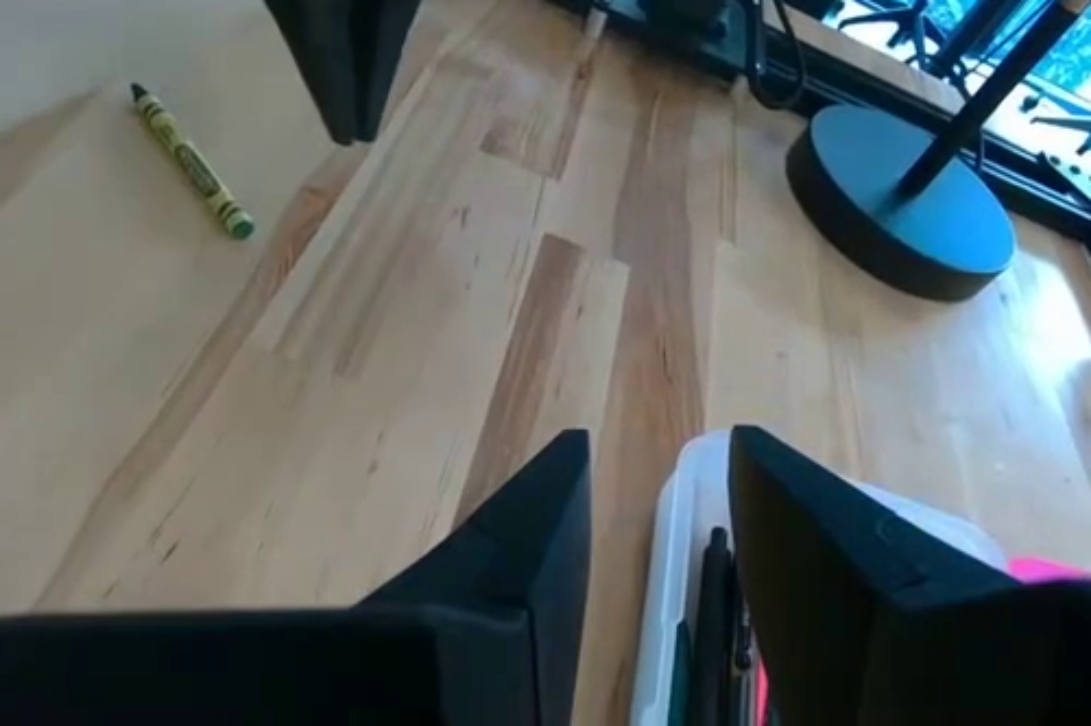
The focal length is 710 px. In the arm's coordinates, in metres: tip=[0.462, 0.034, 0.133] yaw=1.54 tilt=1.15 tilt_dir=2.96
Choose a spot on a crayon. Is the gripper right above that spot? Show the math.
Crayon: pixel (188, 162)
Going straight down, the gripper lands at: (465, 705)
Offset right in the image: about -0.137 m
Offset up in the image: about 0.177 m
Image right, in the arm's axes = (cos(yaw), sin(yaw)) = (cos(1.54), sin(1.54)) = (0.031, 1.000)
Image up, in the arm's axes = (-sin(yaw), cos(yaw)) = (-1.000, 0.031)
Move = offset right * image right + offset up * image up = -0.137 * (0.031, 1.000) + 0.177 * (-1.000, 0.031) = (-0.181, -0.132) m
Target = tip + move = (0.462, 0.034) + (-0.181, -0.132) = (0.281, -0.098) m
Distance to move = sqrt((-0.181)^2 + (-0.132)^2) = 0.224 m
Lined up (within 0.02 m)? 0.224 >= 0.02, so no
